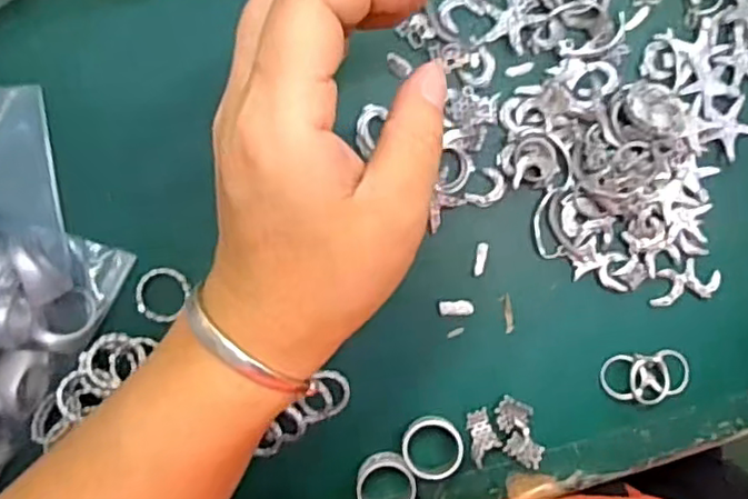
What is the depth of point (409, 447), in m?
0.31
